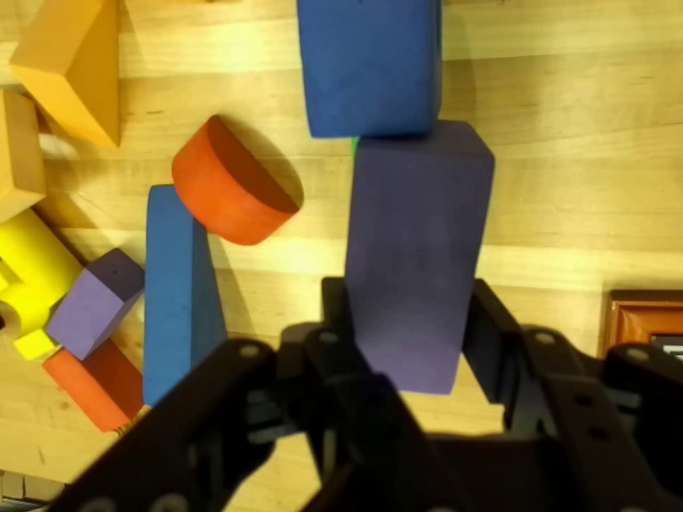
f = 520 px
Weighing the purple block at (422,227) against the surface at (541,387) for camera distance, the nearer is the surface at (541,387).
The surface at (80,316) has a depth from the camera of 36.4 centimeters.
The camera is separated from the blue block at (368,71) by 14.4 centimeters.
